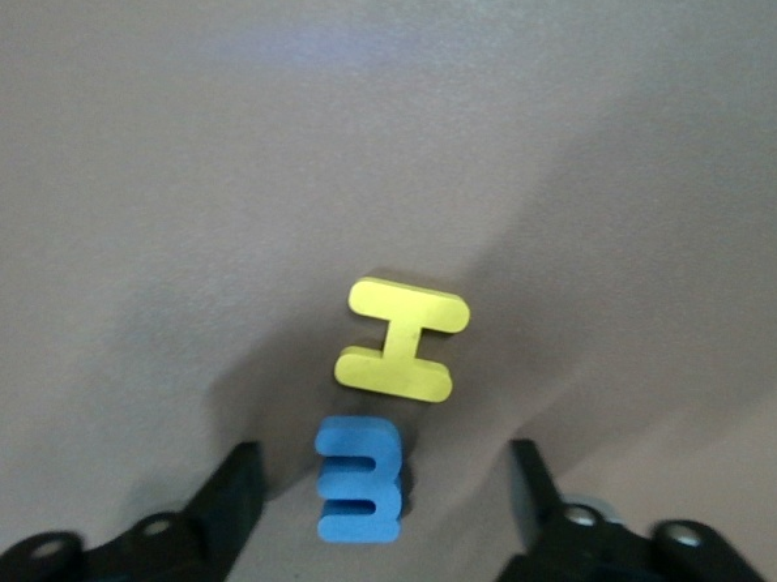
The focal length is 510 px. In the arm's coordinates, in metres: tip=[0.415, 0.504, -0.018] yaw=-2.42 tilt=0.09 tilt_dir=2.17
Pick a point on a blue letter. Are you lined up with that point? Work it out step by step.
Blue letter: pixel (362, 483)
Spot straight below the gripper: (387, 454)
Offset right in the picture ≈ -0.006 m
Offset up in the picture ≈ 0.004 m
Picture right, in the arm's axes = (cos(yaw), sin(yaw)) = (cos(-2.42), sin(-2.42)) = (-0.751, -0.661)
Picture up, in the arm's axes = (-sin(yaw), cos(yaw)) = (0.661, -0.751)
Move = offset right × picture right + offset up × picture up = -0.006 × (-0.751, -0.661) + 0.004 × (0.661, -0.751) = (0.007, 0.001) m
Goal = tip + move = (0.415, 0.504) + (0.007, 0.001) = (0.422, 0.505) m
Length of the move = √(0.007² + 0.001²) = 0.007 m
Lined up (within 0.02 m)? 0.007 < 0.02, so yes
